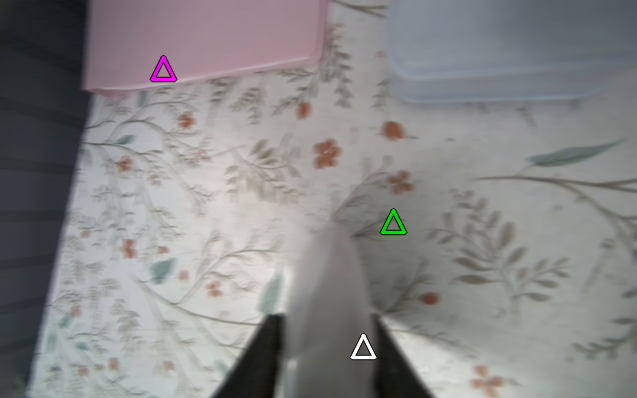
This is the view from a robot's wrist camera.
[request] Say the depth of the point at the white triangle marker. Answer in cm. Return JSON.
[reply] {"answer_cm": 7.2}
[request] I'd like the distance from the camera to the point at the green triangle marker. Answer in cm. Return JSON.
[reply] {"answer_cm": 11.8}
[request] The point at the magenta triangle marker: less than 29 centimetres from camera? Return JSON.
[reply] {"answer": true}
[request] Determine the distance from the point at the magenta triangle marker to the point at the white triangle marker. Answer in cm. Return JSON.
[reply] {"answer_cm": 23.4}
